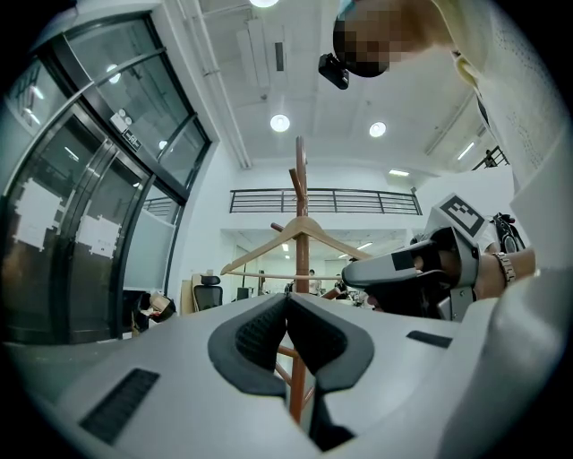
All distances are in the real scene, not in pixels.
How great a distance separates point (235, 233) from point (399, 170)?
7.374 meters

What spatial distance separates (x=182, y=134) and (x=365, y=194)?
5.552 meters

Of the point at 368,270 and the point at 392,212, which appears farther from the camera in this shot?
the point at 392,212

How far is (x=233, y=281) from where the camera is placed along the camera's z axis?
15.894ft

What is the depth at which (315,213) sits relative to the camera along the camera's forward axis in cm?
383.1

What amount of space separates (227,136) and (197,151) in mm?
1110

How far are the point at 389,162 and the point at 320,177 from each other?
3.542 meters

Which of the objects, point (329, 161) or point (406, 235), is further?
point (329, 161)

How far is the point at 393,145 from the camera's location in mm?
4070

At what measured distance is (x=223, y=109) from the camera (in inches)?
107.63

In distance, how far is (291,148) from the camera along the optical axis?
479.2cm

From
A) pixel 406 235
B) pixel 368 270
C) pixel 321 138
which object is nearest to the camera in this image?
pixel 368 270

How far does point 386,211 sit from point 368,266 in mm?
5115

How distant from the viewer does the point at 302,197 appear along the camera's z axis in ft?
1.285

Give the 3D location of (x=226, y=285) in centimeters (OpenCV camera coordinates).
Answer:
(-198.8, 188.8, 405.3)

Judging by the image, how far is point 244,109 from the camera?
346.4 cm

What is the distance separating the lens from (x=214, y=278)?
204.8 cm

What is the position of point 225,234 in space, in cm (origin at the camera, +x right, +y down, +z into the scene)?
(-192.7, 19.2, 404.1)

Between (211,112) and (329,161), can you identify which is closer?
(211,112)

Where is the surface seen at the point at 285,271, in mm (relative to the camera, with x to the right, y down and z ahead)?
(-75, 2558, 7848)

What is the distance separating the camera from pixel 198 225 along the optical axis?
9.005ft

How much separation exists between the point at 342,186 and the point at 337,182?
0.672 ft

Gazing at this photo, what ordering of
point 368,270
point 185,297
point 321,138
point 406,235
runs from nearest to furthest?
point 368,270 → point 185,297 → point 406,235 → point 321,138
